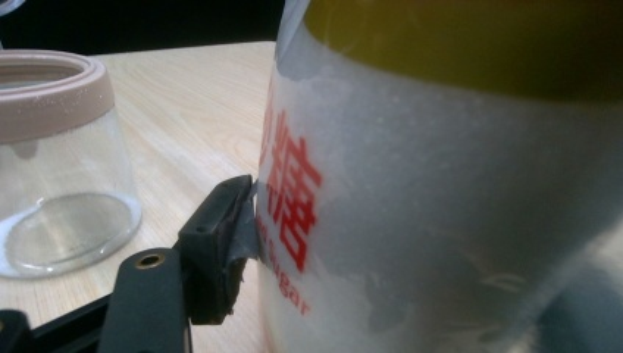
**Give me the range from the camera to pixel (254, 305). Give it in cm. Leave out the unit.**
15.6

**Please compute the straight-line distance between pixel (102, 227) and pixel (72, 266). Give it in cm. Leave out the unit.**
2.4

**Need depth of pixel (72, 266) from the camera. Give it in cm. Leave out the unit.**
16.3

**What depth would a depth sensor at the camera report for pixel (115, 71) (cm)? Leave out the unit.**
45.5

**Tell me which of pixel (105, 143) and pixel (152, 112) is more distant from the lens.**
pixel (152, 112)

**Estimate the distance between the camera and pixel (102, 227). Give it in cm. Leave out the unit.**
16.8

**What depth does the camera see pixel (27, 150) at (cm)? Leave out the unit.**
13.0

